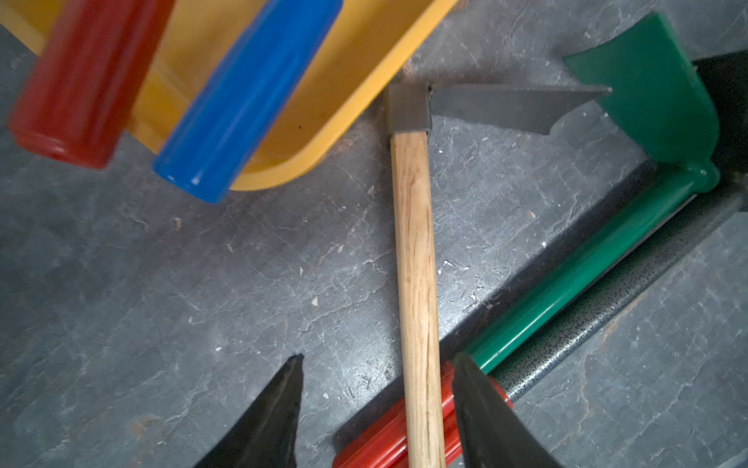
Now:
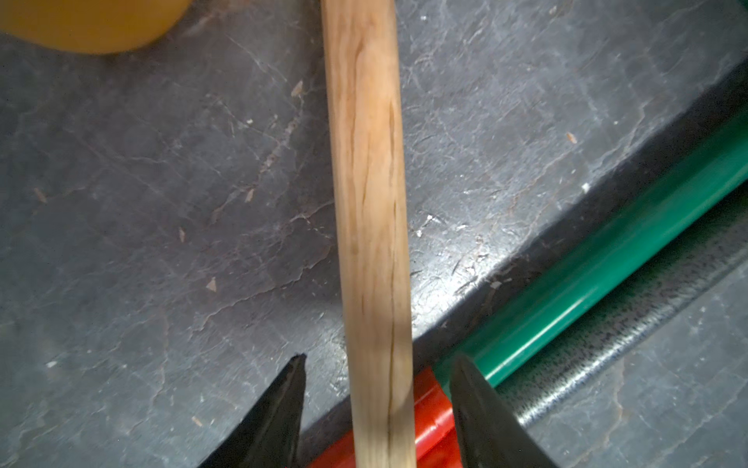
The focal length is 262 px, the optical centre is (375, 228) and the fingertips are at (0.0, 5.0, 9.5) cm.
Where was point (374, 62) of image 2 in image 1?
[419, 188]
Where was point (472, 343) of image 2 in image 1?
[474, 344]
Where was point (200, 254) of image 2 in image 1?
[310, 283]
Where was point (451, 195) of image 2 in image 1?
[458, 249]
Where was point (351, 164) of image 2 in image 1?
[408, 236]
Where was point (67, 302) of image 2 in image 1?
[233, 310]
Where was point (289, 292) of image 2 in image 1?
[360, 308]
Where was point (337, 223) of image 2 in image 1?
[399, 266]
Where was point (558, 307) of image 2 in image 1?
[527, 319]
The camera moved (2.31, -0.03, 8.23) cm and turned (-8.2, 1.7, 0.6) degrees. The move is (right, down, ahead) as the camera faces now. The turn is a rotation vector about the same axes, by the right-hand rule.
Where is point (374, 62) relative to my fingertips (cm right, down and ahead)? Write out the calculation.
In image 1: (419, 188)
Lens distortion: small
Without the rotation = (419, 188) rotated by (8.2, -1.7, -0.6) degrees = (412, 148)
Shift in y = 148 - 62 = 86 px
Pixels from centre = 148 - 228 = -80 px
Depth = (focal length * move down - pixels from centre * move ahead) / shift = (262 * (-0.03) - (-80) * 8.23) / 86 = (-7.86 - (-658.4)) / 86 = 650.54 / 86 = 7.6 cm
Right of the camera ~ 0.0 cm
Down from the camera ~ -4.5 cm
Offset = (right, down, depth) - fingertips = (0.0, -4.5, 7.6) - (0.0, 5.0, 9.5) = (0.0, -9.5, -1.9) cm
If I closed now, would that point be between the fingertips? no
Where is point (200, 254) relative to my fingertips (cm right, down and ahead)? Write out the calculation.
In image 1: (310, 283)
Lens distortion: small
Without the rotation = (310, 283) rotated by (8.2, -1.7, -0.6) degrees = (303, 246)
Shift in x = 303 - 200 = 103 px
Pixels from centre = 303 - 375 = -72 px
Depth = (focal length * move right - pixels from centre * move ahead) / shift = (262 * 2.31 - (-72) * 8.23) / 103 = (605.22 - (-592.56)) / 103 = 1197.78 / 103 = 11.6 cm
Right of the camera = (x - centre x) * depth / focal length = (200 - 375) * 11.6 / 262 = -7.7 cm
Down from the camera = (y - centre y) * depth / focal length = (254 - 228) * 11.6 / 262 = 1.2 cm
Offset = (right, down, depth) - fingertips = (-7.7, 1.2, 11.6) - (0.0, 5.0, 9.5) = (-7.7, -3.8, 2.1) cm
If I closed now, would that point be between the fingertips? no
